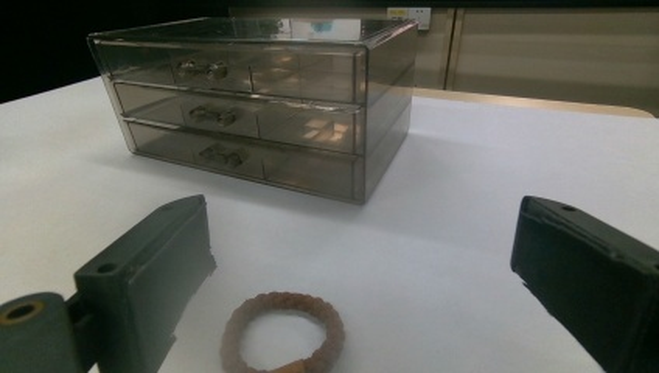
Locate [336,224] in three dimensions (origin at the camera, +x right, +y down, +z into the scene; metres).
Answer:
(0.005, 0.025, 0.216)

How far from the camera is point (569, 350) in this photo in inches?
5.49

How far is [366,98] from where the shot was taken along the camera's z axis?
0.631ft

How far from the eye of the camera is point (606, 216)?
0.207 metres

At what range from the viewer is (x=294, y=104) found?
0.700 ft

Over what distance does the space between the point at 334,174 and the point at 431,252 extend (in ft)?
0.259

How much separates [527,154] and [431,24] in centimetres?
120.1

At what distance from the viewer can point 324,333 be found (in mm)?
153

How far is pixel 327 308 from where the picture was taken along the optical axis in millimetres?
157

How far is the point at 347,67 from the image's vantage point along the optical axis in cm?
18.7

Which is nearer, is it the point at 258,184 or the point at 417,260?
the point at 417,260

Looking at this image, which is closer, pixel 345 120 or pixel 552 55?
pixel 345 120

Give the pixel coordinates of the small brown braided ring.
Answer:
(283, 331)

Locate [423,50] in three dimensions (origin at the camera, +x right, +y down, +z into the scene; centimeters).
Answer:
(37.3, -53.5, 132.9)

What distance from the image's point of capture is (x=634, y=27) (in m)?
1.050

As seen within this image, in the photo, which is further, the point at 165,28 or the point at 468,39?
the point at 468,39

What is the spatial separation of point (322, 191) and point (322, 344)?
11.4cm

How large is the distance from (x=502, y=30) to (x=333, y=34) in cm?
126.1
